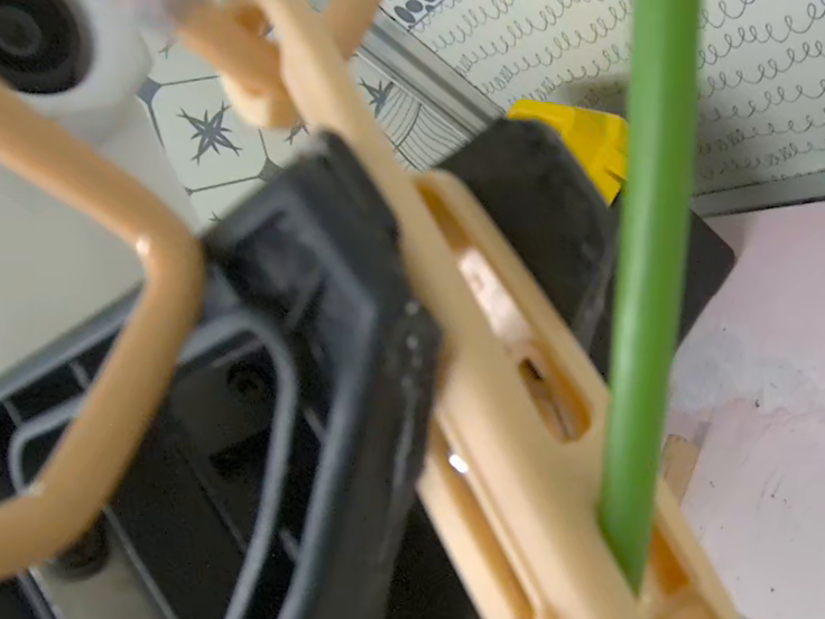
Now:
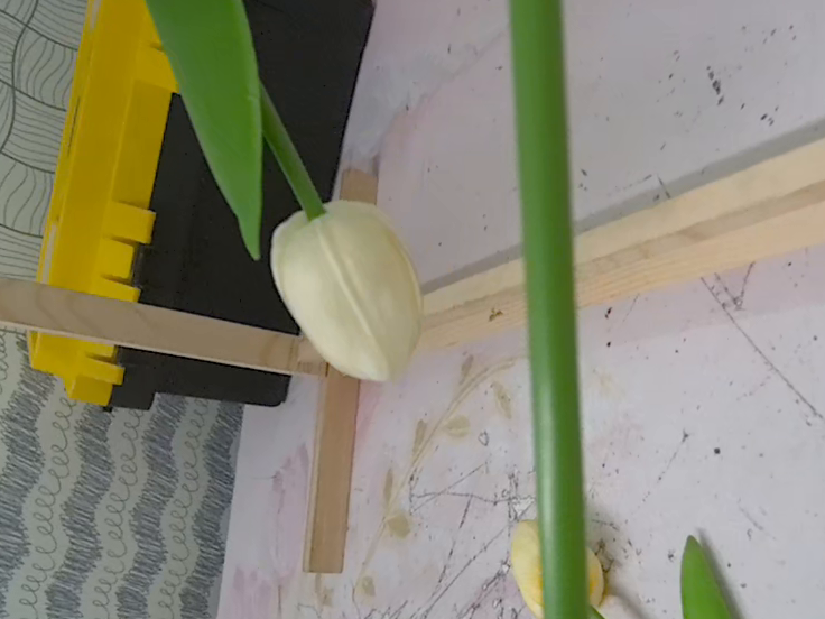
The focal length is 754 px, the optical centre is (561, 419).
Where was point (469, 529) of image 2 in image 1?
out of view
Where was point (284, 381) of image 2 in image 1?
hidden
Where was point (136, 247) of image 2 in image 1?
hidden
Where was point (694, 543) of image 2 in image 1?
out of view
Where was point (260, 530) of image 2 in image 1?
out of view
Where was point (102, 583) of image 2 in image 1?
out of view
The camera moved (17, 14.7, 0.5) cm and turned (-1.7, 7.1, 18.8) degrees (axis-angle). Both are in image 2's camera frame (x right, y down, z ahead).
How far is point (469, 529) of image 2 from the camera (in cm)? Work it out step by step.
In image 1: out of view, so can't triangulate
Depth: about 39.8 cm
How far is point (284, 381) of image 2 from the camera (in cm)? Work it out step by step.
In image 1: hidden, so can't triangulate
Depth: about 64.0 cm
